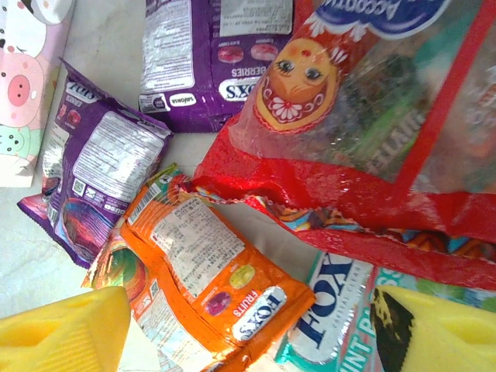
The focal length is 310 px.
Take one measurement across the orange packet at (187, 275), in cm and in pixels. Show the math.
Actual size ≈ 14.4 cm
Edges: (125, 218), (267, 349)
Apparent size = √((267 - 125)² + (349 - 218)²) = 193 px
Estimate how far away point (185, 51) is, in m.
0.219
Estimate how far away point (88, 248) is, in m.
0.267
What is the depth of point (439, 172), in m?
0.138
